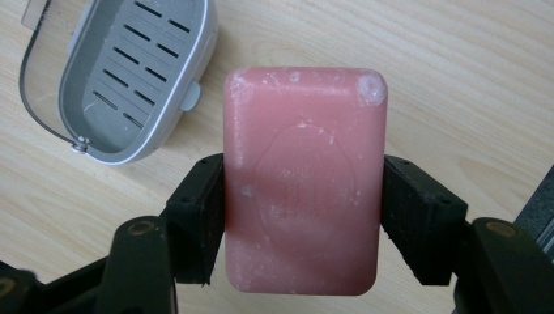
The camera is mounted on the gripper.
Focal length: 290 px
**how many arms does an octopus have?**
An octopus has eight arms.

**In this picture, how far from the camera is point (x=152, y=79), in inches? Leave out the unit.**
7.0

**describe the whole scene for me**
A black two-jaw gripper is holding a pink rounded bar, likely soap, over a light wood-grain surface. At the upper left is an open grey slotted container with a clear lid. A dark object pokes in at the right edge.

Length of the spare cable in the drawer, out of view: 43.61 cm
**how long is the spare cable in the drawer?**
The spare cable is 43.61 cm long.

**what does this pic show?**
A black gripper holds a worn pink bar of soap above a pale wooden surface, with an open grey soap dish nearby.

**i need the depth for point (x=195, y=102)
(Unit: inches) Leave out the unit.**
6.5

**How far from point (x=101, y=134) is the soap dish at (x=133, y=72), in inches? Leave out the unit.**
1.8

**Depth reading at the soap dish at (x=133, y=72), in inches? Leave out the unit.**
7.2

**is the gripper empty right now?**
No, it's holding a pink bar between its jaws.

